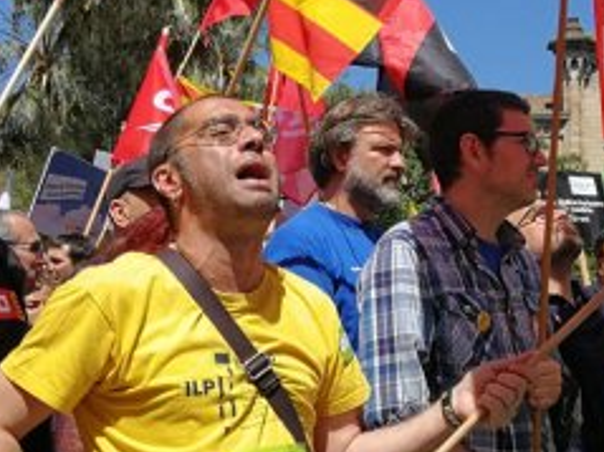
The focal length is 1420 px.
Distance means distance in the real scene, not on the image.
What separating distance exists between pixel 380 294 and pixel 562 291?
62.9 inches

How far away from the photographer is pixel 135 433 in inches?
105

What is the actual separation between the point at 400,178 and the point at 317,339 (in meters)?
1.68

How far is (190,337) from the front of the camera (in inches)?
106

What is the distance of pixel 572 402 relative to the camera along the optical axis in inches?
171

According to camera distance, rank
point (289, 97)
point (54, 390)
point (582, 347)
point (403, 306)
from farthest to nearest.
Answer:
point (289, 97) → point (582, 347) → point (403, 306) → point (54, 390)

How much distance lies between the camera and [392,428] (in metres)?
3.12

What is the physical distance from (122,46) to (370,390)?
24.8m

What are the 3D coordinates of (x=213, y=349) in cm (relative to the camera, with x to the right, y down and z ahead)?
(-17, 23, 270)

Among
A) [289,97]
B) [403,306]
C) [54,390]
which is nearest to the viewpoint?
[54,390]

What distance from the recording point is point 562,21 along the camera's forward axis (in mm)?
3215

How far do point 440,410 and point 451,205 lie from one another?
0.85 metres

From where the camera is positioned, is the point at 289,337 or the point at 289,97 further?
the point at 289,97

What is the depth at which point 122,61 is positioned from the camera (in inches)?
1085

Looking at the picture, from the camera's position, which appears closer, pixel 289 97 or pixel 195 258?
pixel 195 258

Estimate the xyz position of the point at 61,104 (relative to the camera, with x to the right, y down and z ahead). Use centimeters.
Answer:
(-457, -231, 2734)

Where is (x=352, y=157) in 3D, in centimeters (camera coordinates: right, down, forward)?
(16, -22, 455)

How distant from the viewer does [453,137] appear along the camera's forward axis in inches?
154

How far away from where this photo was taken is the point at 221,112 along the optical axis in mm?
3007

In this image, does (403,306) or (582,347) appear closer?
(403,306)

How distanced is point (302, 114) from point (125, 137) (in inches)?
40.1

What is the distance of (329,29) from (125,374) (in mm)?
2230

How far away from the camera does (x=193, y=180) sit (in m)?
2.94
